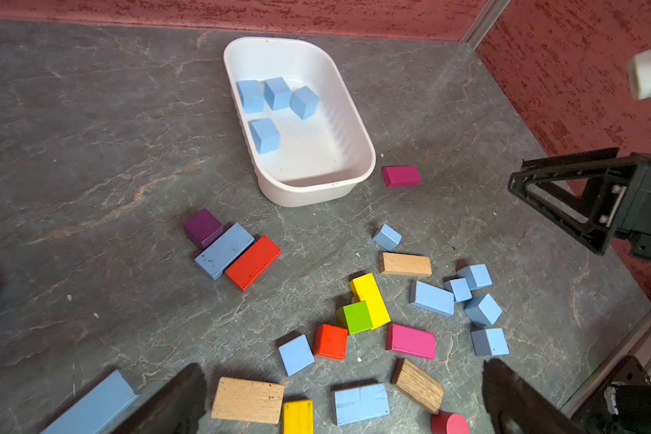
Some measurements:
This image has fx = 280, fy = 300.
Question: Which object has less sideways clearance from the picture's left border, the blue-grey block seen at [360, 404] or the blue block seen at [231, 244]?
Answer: the blue block

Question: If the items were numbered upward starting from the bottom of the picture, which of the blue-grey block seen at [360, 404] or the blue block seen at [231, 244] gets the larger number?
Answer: the blue block

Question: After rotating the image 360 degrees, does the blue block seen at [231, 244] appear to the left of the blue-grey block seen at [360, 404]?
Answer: yes

